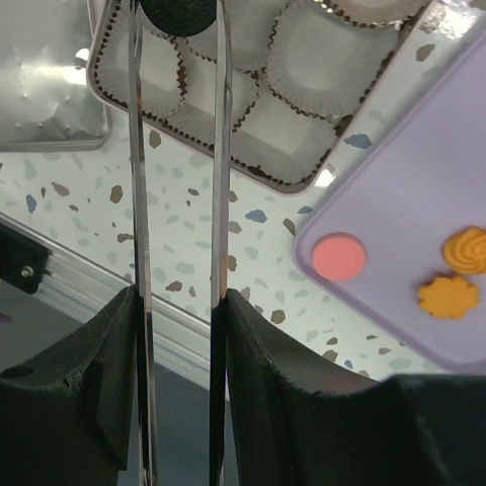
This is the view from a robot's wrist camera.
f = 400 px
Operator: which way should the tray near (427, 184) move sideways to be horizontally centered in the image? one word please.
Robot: left
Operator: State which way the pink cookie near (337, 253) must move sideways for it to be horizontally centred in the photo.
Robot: left
